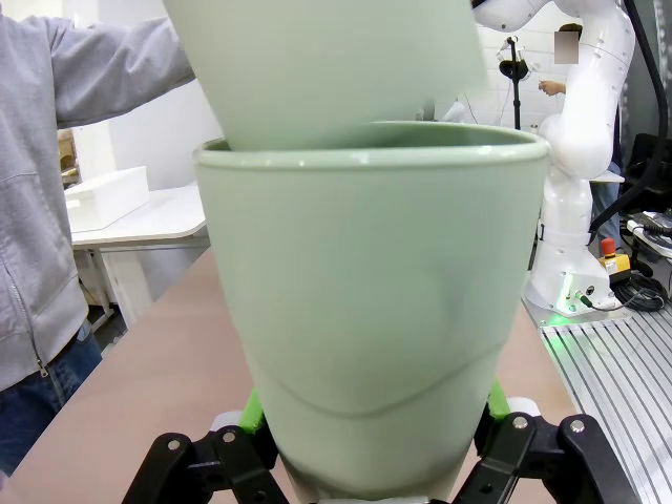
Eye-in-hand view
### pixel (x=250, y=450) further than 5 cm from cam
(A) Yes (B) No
A

